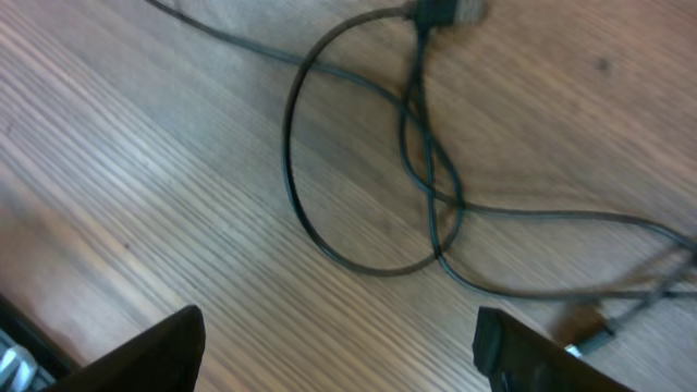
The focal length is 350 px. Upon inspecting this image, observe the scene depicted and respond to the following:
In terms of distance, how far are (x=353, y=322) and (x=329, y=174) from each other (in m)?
0.088

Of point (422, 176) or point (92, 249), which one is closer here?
point (422, 176)

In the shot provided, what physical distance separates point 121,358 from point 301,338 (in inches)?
6.59

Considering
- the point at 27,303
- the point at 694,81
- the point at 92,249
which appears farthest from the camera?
the point at 27,303

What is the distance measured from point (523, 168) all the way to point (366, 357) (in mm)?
137

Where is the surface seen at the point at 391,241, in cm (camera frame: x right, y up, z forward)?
(2.5, -2.5, 19.0)

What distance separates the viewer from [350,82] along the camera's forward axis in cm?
18.0

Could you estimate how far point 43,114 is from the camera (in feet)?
0.817

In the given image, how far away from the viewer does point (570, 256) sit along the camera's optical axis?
165mm

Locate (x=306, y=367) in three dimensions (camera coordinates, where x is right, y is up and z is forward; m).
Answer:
(-0.024, -0.109, 0.223)

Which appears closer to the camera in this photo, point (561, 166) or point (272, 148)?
point (561, 166)

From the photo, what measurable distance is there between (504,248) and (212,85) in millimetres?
182

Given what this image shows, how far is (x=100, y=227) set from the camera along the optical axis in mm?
254

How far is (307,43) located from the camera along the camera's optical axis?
0.182 m

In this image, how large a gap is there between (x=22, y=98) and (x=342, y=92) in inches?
9.52

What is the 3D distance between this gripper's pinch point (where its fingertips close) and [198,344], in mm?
38

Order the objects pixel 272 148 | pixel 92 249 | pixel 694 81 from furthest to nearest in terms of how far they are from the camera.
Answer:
pixel 92 249 > pixel 272 148 > pixel 694 81

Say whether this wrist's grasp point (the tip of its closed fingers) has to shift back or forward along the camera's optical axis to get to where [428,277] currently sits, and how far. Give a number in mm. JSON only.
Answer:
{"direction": "forward", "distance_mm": 93}

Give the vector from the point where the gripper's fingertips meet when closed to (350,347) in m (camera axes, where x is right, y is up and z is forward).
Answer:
(0.003, -0.056, 0.116)

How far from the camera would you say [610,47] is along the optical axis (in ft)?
0.476

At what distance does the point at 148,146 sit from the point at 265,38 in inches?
4.17

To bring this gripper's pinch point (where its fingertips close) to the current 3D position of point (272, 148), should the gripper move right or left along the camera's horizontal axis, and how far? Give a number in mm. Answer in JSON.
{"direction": "left", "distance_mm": 41}

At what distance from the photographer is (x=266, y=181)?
8.09 inches

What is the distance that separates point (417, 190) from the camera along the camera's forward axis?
0.591 ft

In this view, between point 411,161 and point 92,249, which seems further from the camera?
point 92,249

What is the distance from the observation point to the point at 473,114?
166 millimetres

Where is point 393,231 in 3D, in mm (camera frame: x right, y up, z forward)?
(26, -19, 188)
